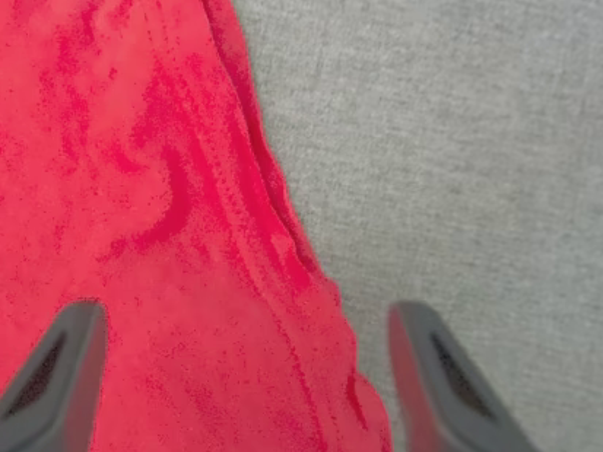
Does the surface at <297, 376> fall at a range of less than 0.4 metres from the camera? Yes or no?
yes

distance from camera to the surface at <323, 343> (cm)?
20.1

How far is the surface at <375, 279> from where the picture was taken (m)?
0.209

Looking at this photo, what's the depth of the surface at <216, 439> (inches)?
7.8

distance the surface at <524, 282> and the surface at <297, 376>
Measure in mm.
71

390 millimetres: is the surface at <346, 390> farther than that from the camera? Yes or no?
no

